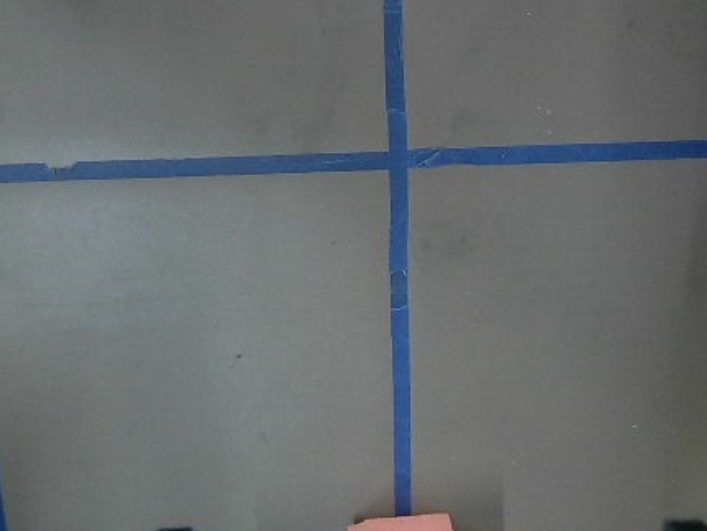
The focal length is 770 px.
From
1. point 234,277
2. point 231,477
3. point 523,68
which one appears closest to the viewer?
point 523,68

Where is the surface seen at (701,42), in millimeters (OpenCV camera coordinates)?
(184, -118, 402)

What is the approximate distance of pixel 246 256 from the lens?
42.9 centimetres

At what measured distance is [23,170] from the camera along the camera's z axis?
419 mm

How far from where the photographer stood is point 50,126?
41.4cm

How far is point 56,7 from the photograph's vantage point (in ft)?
1.312

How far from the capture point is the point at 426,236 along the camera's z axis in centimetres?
42.6

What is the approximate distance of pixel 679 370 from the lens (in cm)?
44.3

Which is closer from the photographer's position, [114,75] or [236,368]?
[114,75]

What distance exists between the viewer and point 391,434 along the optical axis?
1.487 feet

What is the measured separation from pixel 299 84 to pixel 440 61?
0.249 ft

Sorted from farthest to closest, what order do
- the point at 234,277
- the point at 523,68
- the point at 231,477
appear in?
1. the point at 231,477
2. the point at 234,277
3. the point at 523,68

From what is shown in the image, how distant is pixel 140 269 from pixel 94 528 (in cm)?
16.6

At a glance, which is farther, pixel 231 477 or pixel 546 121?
pixel 231 477

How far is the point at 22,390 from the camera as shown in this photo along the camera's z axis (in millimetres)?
448

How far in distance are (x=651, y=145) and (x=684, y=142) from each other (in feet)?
0.059

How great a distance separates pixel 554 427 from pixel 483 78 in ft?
0.679

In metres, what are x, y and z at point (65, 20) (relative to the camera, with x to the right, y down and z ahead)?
(-0.150, -0.127, 0.401)

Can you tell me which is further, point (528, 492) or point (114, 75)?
point (528, 492)

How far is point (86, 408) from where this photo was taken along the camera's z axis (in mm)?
450

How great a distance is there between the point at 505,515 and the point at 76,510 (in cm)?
25.9

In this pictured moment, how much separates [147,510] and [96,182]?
199mm

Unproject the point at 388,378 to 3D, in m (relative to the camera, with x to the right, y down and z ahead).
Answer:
(0.020, 0.066, 0.445)
